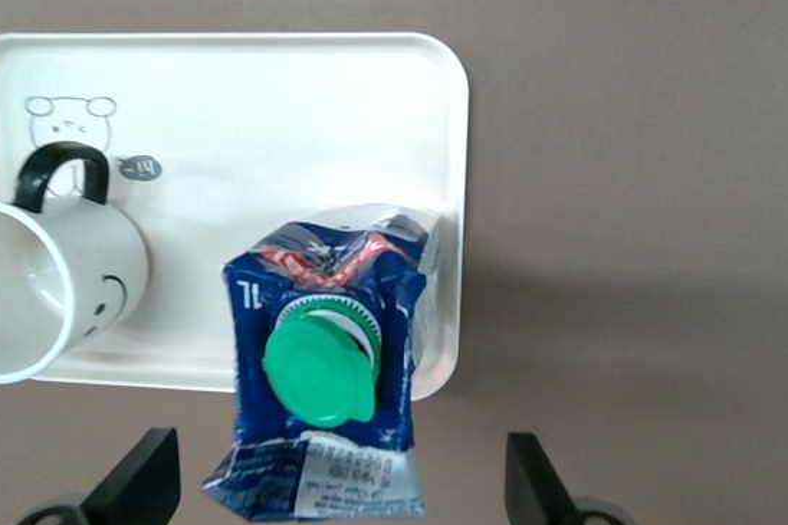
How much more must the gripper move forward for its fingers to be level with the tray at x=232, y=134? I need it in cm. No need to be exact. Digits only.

19

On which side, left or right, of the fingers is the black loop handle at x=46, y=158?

left

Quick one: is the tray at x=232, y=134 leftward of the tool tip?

Yes

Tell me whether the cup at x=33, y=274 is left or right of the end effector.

left

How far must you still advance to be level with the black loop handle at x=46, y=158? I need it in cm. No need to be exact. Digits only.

13

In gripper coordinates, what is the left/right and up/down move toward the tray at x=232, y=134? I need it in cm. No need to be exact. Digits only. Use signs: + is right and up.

(-8, 11)

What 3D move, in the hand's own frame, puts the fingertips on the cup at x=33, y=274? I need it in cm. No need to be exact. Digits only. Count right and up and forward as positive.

(-20, 2, 18)

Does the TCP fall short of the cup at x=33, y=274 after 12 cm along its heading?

Yes

